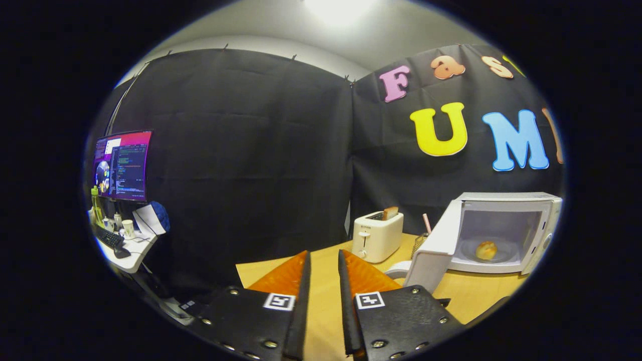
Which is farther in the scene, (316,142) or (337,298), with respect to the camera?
(316,142)

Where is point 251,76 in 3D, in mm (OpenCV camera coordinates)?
(-449, -773, 700)

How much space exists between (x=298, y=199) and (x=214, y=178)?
456 mm

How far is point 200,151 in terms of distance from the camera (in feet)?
1.996

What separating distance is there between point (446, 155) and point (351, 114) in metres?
0.721

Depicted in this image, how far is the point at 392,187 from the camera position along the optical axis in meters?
0.818

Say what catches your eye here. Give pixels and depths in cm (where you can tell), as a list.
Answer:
- white microwave [506, 220]
- wire rack [419, 242]
- desk [138, 246]
- small round bread roll [486, 249]
- white toaster [377, 235]: 43.1 cm
- wooden table [471, 296]

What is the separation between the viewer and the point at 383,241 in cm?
43.1

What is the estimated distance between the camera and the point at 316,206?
3.050ft

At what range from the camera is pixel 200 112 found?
58.1 centimetres

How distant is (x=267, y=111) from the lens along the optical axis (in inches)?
30.41

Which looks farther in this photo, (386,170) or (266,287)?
(386,170)

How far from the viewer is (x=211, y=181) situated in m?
0.648

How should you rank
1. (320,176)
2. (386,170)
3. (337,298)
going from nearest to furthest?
(337,298)
(386,170)
(320,176)

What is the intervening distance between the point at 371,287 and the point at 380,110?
42.27 inches

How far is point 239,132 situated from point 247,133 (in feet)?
0.137

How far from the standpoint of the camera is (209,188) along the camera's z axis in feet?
2.108

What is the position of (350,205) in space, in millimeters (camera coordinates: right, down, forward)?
(165, 135, 1047)
